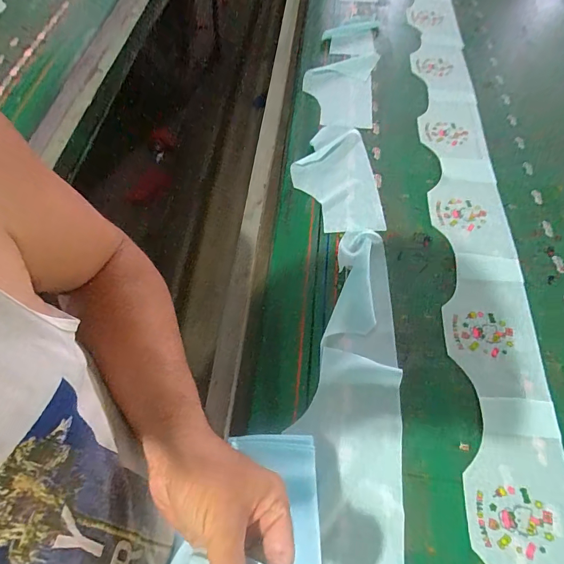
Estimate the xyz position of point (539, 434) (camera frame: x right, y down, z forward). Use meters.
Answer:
(0.344, 0.204, 0.511)

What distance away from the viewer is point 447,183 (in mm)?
743

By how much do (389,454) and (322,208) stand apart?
416 millimetres

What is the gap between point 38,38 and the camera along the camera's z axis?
960mm

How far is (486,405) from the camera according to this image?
52.9 centimetres

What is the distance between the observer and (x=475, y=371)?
0.551 m

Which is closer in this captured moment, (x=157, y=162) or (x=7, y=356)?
(x=7, y=356)

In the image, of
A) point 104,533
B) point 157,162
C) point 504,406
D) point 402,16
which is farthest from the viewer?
point 157,162

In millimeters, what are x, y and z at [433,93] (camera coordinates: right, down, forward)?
(348, -434, 877)

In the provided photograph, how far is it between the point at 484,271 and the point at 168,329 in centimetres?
52.7

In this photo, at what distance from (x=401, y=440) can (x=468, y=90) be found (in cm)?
85.6

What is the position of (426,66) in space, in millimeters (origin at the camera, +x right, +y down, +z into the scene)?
(365, -546, 967)

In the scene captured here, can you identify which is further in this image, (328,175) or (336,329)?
(328,175)

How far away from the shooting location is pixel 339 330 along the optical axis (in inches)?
22.51

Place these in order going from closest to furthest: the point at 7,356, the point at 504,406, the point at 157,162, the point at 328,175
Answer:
1. the point at 7,356
2. the point at 504,406
3. the point at 328,175
4. the point at 157,162

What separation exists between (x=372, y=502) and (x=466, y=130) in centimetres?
75.3

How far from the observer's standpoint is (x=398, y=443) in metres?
0.488

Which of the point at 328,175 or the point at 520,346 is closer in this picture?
the point at 520,346

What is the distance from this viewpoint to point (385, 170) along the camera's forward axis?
752mm

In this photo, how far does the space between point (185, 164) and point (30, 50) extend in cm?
59.4

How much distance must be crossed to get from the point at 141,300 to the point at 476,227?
0.594 m

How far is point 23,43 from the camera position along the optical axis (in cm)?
96.6

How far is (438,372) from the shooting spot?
55.2 centimetres
